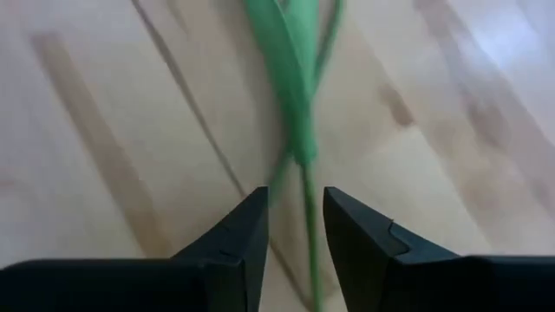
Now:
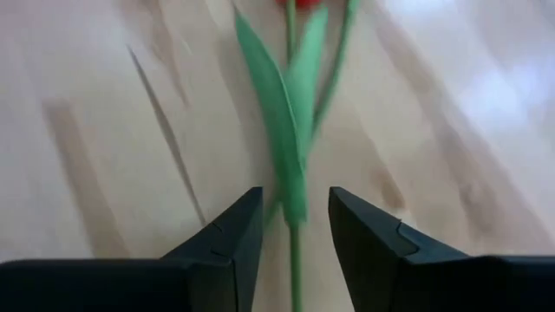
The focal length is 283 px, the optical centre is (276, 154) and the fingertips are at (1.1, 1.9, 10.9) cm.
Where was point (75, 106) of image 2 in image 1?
[66, 35]
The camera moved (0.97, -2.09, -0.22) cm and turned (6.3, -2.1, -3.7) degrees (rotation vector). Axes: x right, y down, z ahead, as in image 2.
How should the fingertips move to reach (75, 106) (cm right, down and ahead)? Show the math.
In image 1: (66, 35)
Lens distortion: small
With the camera's turn undone = (66, 35) rotated by (-6.3, 2.1, 3.7) degrees = (96, 61)
Shift in y = 61 - 106 = -45 px
Pixels from centre = 61 - 154 = -93 px
Depth = (focal length × move down - pixels from centre × move ahead) / shift = (283 × (-2.09) - (-93) × (-0.22)) / (-45) = (-591.47 - 20.46) / (-45) = -611.93 / (-45) = 13.6 cm
Right of the camera = (x - centre x) × depth / focal length = (75 - 276) × 13.6 / 283 = -9.7 cm
Down from the camera = (y - centre y) × depth / focal length = (106 - 154) × 13.6 / 283 = -2.3 cm
Offset = (right, down, depth) - fingertips = (-9.7, -2.3, 13.6) - (1.1, 1.9, 10.9) = (-10.8, -4.2, 2.7) cm
Between the fingers? no
